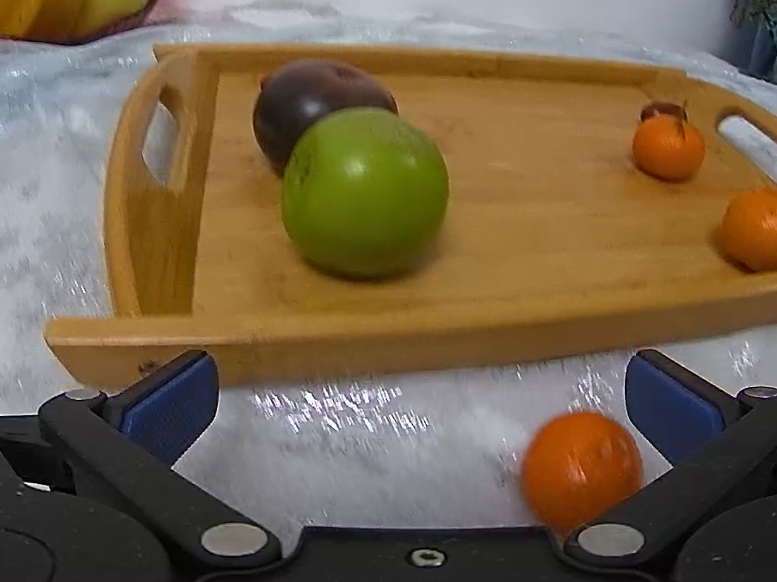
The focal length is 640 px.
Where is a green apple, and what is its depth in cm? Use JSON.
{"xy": [365, 182], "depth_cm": 20.7}
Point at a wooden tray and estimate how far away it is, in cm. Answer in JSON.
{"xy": [565, 252], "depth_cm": 26.8}
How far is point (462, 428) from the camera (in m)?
0.19
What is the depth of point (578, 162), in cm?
34.1
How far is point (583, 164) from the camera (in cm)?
33.9
